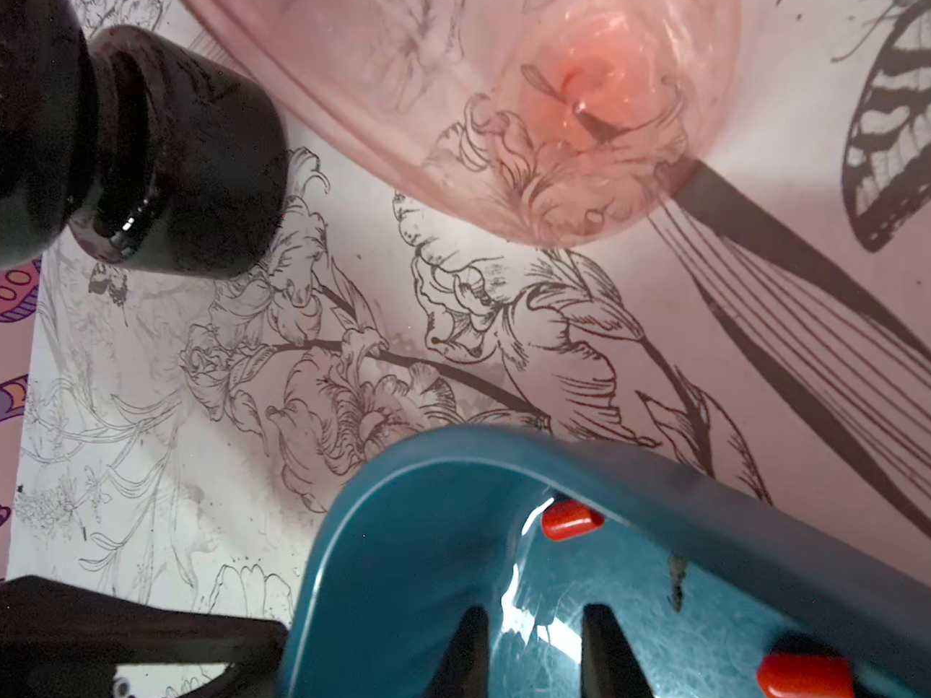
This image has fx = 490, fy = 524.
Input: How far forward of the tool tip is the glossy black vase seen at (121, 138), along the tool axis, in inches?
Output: 5
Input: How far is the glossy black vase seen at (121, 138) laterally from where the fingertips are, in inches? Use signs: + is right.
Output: -6
